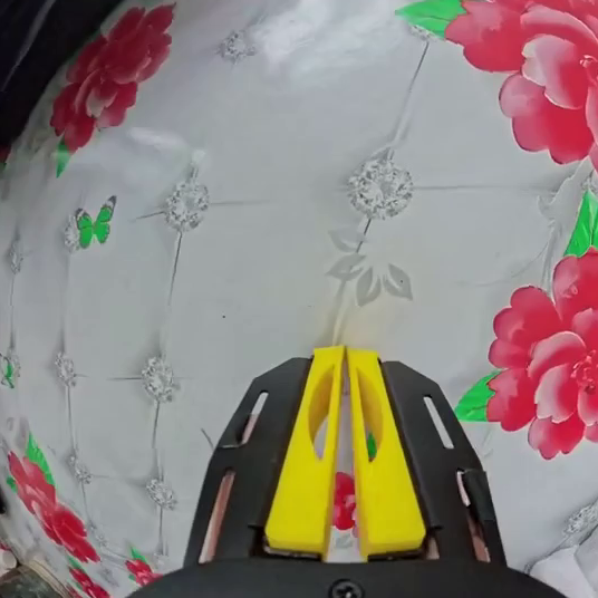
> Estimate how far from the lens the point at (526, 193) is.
It's about 4.3in away.
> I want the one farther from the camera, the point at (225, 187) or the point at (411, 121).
The point at (225, 187) sits farther back.
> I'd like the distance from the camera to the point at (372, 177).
It's roughly 5.0in from the lens.
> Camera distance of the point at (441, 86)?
Looks like 4.5in.
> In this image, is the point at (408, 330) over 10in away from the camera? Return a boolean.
False
